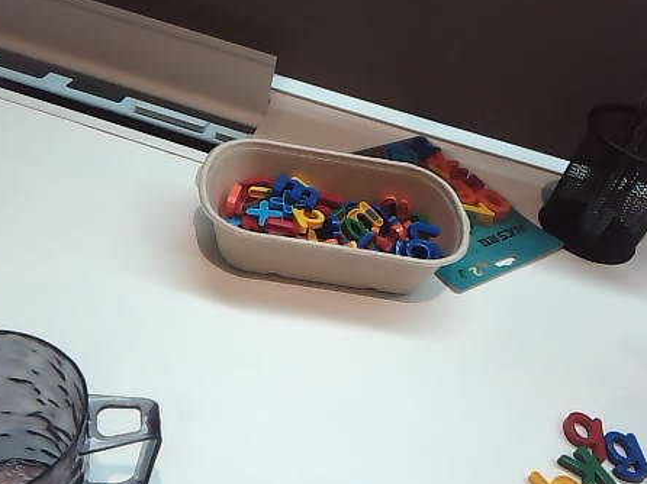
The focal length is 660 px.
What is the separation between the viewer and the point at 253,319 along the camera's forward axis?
422mm

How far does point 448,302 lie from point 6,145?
35.6cm

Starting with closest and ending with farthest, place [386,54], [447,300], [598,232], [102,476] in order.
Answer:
[102,476]
[447,300]
[598,232]
[386,54]

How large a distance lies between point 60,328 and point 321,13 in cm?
36.4

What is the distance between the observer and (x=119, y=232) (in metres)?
0.457

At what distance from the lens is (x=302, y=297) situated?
1.467 ft

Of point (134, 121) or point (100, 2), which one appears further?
point (100, 2)

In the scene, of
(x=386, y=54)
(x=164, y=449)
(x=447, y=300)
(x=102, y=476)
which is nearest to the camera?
(x=102, y=476)

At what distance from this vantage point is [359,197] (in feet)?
1.688

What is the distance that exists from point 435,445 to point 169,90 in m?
0.411

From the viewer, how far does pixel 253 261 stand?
43.8cm

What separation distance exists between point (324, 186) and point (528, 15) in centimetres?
22.2

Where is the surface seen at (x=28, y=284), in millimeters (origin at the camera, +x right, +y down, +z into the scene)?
(-184, 27, 402)

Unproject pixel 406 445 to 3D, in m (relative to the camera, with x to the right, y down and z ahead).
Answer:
(0.048, 0.116, 0.374)

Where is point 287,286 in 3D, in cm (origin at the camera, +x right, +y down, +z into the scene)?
(-2.5, 3.1, 45.3)

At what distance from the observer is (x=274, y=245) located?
420 mm

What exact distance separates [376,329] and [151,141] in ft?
0.831

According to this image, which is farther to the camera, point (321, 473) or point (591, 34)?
point (591, 34)

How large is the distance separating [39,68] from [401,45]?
327mm

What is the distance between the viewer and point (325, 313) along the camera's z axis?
1.447 feet

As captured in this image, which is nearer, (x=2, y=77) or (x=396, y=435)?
(x=396, y=435)

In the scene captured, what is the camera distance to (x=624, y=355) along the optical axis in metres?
0.474

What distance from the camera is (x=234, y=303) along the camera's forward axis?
42.9cm
